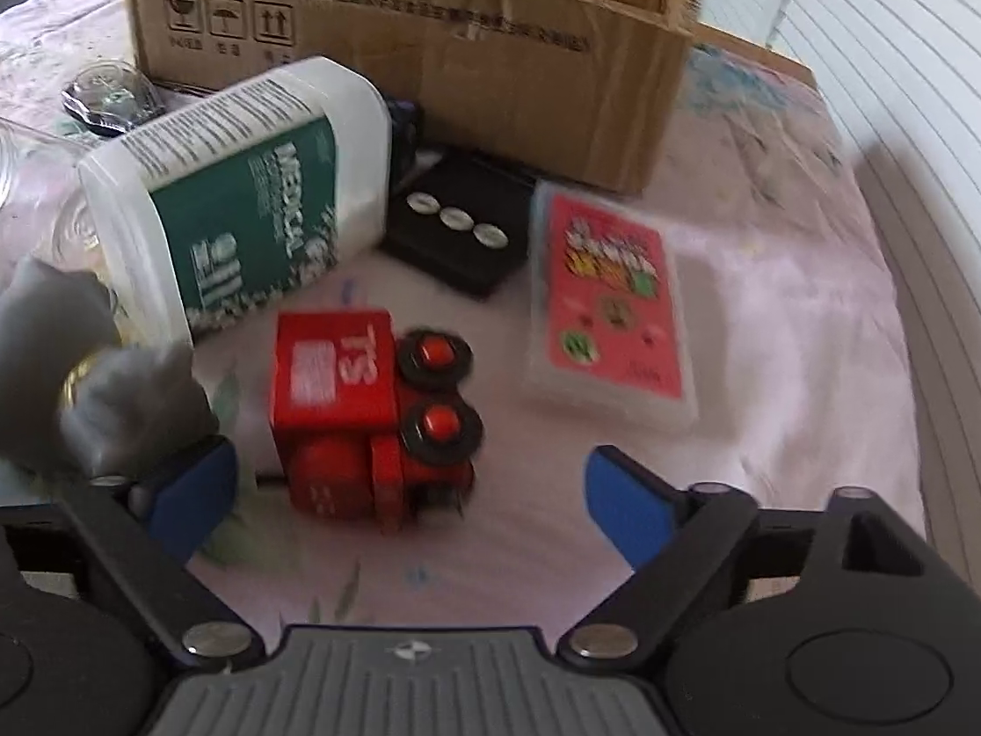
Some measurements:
Query: If the image were mistakenly rotated a full 360 degrees, which side of centre would the white medical bottle located at [250, 188] land on, right or left?
Result: left
Query: If the red toy train slides left in the image, does the sideways gap between it and the grey rubber monster toy get smaller?
Result: yes
Query: To put a marker next to the grey rubber monster toy on the side farthest from the red toy train, should it go on the right or left of the grey rubber monster toy in the photo?
Result: left
